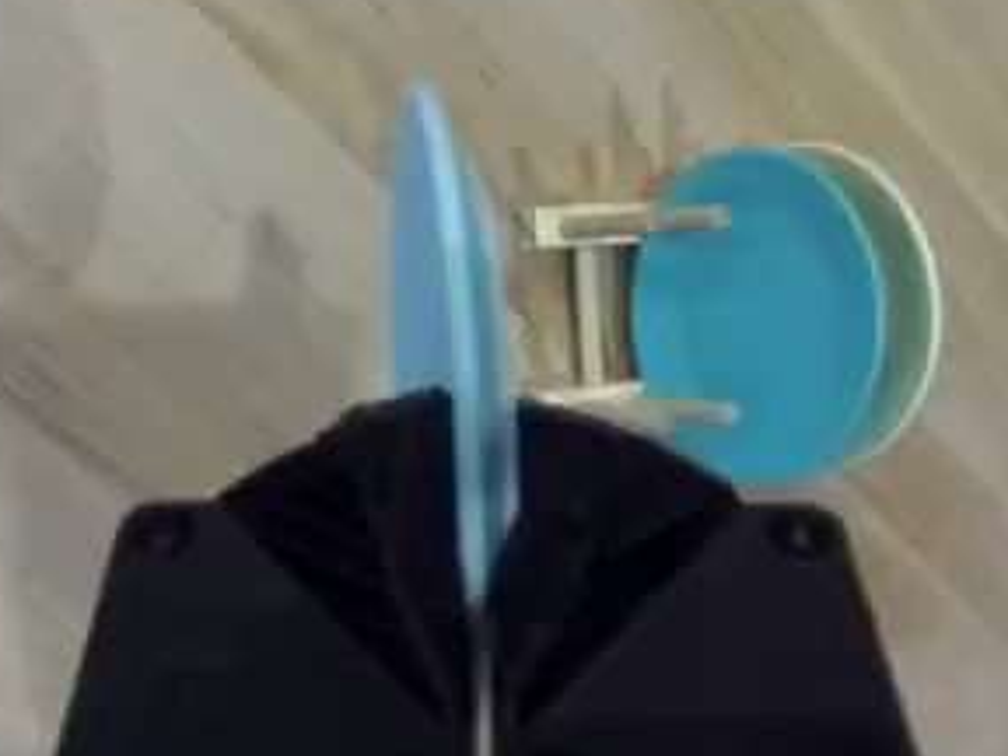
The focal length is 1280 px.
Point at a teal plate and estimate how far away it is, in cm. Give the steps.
Position in the image: (757, 299)
Edge pixels: (759, 148), (759, 481)
Size in the image = 481 - 148 = 333 px
Actual size: about 11.2 cm
Distance = focal length * actual size / size in the image = 1280 * 11.2 / 333 = 43.1 cm
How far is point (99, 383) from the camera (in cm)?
40.9
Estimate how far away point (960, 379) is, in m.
0.569
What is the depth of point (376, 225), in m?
0.446
